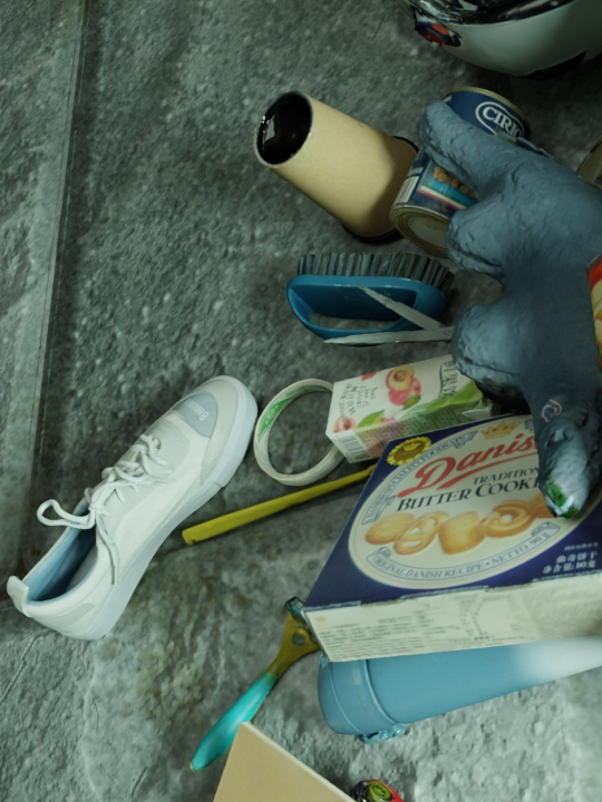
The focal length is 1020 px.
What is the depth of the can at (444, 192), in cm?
78.8
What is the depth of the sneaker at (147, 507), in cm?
79.7
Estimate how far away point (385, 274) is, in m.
0.77
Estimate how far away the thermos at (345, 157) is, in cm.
81.3
